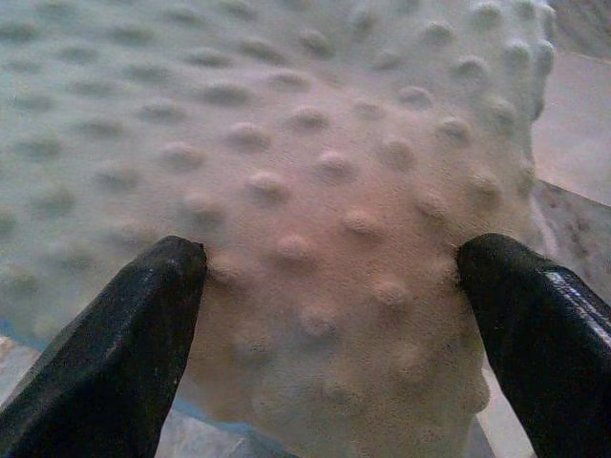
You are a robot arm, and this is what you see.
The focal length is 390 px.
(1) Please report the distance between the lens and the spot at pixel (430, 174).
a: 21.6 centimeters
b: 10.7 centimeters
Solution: b
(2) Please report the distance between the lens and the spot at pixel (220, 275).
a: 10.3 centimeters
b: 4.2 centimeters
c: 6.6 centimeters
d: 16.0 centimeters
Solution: a
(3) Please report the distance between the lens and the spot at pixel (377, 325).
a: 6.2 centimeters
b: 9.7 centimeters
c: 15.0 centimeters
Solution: b
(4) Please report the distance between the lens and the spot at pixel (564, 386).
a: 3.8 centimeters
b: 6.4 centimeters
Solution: b
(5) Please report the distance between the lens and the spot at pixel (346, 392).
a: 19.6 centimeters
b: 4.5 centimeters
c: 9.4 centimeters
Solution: c
